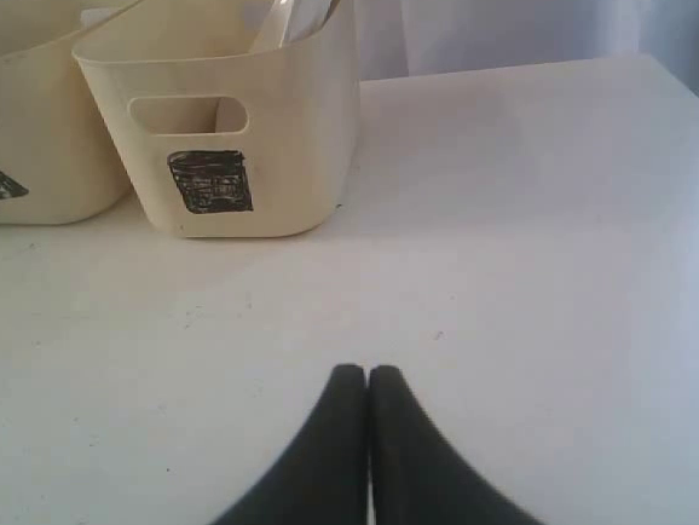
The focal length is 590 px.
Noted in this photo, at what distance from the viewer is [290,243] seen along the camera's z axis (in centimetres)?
44.3

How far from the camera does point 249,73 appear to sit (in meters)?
0.363

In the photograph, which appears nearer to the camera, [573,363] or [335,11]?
[573,363]

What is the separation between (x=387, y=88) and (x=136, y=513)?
521 mm

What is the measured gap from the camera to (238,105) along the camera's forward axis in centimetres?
43.4

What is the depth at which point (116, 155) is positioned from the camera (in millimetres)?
515

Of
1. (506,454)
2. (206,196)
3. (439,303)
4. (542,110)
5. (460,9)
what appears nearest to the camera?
(506,454)

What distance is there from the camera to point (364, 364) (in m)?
0.334

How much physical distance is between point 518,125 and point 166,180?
32.5 cm

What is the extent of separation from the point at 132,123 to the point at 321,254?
15.5cm

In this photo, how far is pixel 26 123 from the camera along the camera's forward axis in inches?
17.67

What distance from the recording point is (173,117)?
0.461 meters

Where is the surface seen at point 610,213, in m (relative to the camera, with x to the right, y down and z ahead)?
(0.185, -0.035, 0.423)

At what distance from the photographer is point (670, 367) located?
30.7 cm

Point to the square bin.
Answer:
[235,127]

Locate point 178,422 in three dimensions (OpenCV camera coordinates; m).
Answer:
(-0.090, 0.084, 0.317)

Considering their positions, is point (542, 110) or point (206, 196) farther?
point (542, 110)

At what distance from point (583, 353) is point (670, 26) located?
52.6 centimetres
